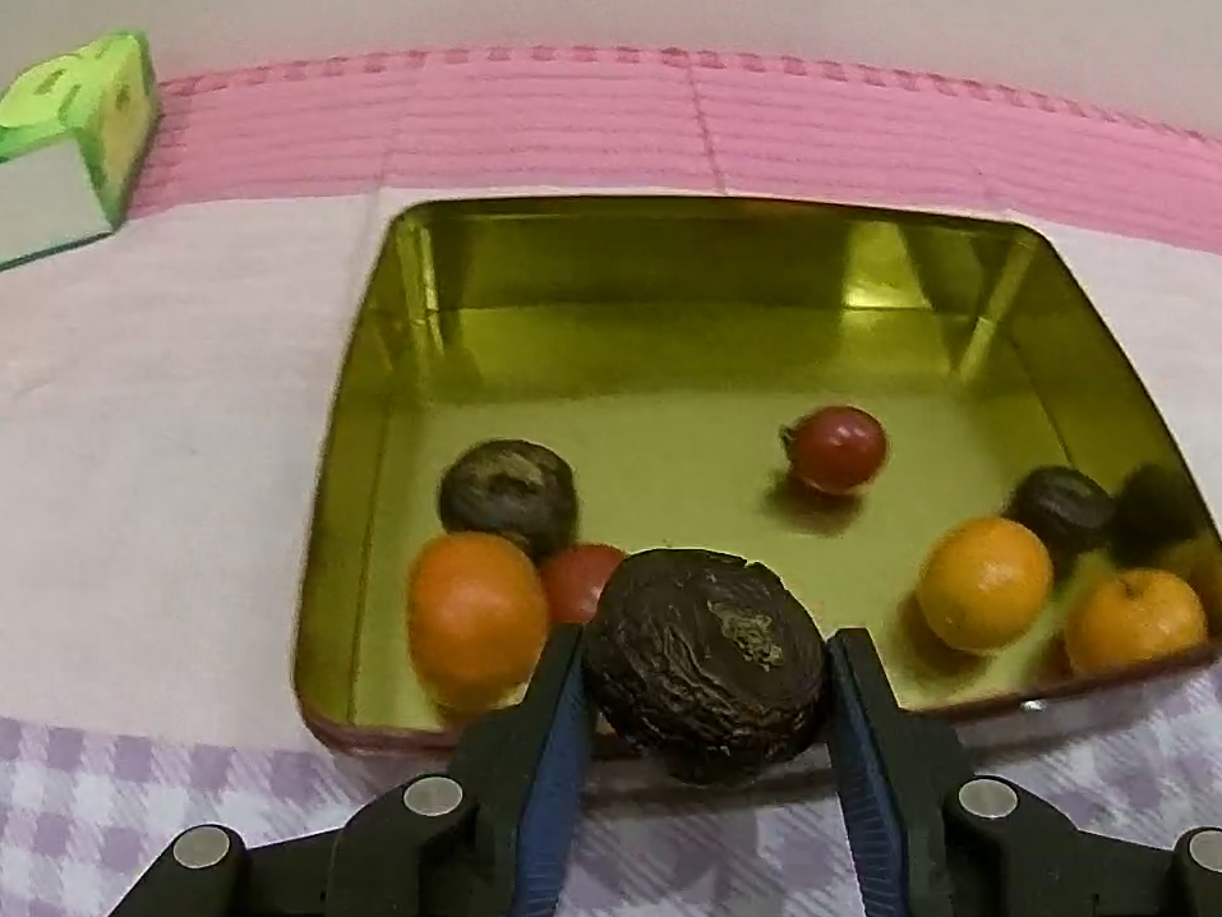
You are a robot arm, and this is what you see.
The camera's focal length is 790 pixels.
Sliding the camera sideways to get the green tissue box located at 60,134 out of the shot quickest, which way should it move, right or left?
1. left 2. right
2.
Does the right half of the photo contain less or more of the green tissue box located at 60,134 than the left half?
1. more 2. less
2.
